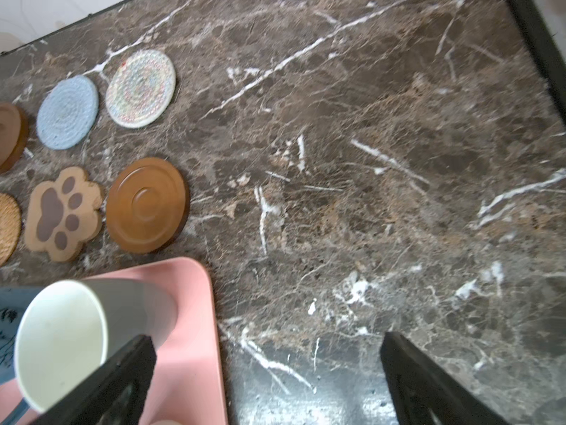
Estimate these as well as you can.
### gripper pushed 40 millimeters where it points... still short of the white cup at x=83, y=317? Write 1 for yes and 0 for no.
1

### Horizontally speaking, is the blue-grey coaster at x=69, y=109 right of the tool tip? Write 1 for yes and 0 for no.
0

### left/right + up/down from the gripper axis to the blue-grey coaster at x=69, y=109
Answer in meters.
left: 0.285 meters, then up: 0.054 meters

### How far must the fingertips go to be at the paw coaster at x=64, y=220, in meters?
0.345 meters

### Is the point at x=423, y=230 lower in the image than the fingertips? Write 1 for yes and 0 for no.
0

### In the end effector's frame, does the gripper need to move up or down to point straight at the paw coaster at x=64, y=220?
down

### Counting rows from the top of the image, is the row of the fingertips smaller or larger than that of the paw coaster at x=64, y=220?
larger

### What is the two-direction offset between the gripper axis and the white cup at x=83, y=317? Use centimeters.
left: 16.0 centimeters, then down: 8.4 centimeters

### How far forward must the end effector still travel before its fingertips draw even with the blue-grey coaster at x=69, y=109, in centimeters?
31.2 centimeters

